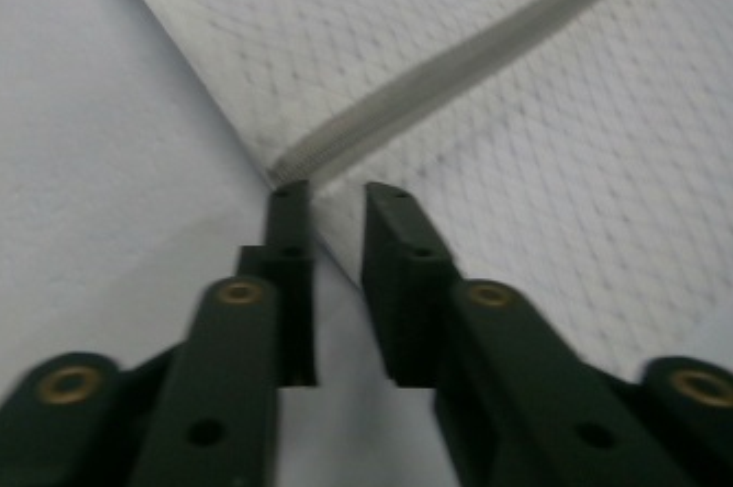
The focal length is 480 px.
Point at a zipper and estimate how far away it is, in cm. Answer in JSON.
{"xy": [361, 130], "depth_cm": 11.8}
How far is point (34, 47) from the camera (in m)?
0.134
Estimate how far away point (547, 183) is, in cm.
12.1
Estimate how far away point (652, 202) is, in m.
0.120
